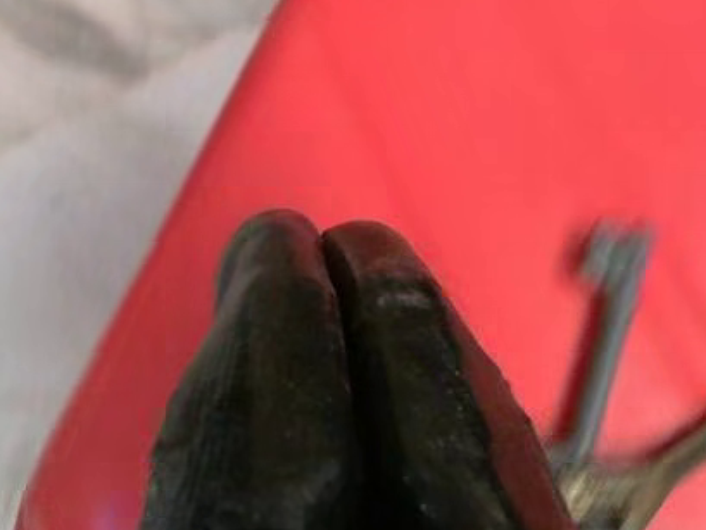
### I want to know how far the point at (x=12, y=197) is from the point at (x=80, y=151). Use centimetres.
7.2 centimetres

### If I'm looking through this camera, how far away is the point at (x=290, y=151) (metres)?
0.152 metres

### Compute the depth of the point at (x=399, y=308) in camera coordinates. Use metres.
0.069 metres

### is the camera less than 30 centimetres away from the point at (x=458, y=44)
yep

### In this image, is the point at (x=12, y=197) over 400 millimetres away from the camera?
yep

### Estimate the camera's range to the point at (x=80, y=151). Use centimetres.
60.2 centimetres

